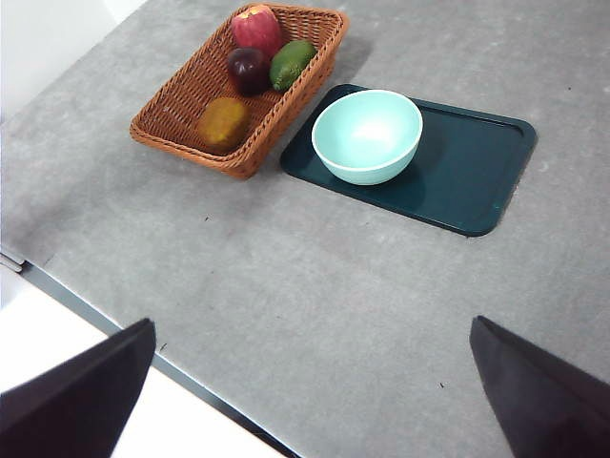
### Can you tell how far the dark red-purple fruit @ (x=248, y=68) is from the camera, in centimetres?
57.6 cm.

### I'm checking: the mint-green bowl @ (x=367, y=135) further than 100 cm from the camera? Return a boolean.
False

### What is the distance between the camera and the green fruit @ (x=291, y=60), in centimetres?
Depth: 56.1 cm.

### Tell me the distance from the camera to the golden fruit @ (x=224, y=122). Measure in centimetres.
It's about 53.0 cm away.

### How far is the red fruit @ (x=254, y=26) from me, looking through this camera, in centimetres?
Roughly 59.1 cm.

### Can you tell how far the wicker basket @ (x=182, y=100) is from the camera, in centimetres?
I'd say 59.8 cm.

